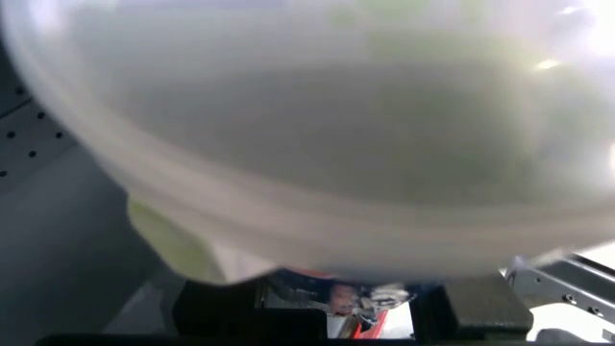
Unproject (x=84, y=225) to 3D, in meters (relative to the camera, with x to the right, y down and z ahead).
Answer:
(-0.167, 0.035, 0.232)

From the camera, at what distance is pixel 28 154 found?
0.249m

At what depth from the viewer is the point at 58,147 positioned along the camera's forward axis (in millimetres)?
265

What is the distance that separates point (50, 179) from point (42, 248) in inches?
2.43

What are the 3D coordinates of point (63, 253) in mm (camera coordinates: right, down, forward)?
(-173, 53, 220)

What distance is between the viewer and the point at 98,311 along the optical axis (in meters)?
0.201

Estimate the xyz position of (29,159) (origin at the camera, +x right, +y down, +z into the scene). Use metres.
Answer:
(-0.225, -0.016, 0.250)

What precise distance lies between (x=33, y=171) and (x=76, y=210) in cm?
5.7

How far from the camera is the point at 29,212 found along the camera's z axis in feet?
0.766

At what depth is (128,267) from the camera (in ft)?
0.719

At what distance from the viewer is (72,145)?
0.878 ft

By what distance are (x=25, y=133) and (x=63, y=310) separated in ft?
0.470

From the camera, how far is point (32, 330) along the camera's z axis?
19.2cm

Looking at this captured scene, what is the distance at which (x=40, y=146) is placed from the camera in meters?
0.254

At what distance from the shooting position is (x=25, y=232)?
0.739ft
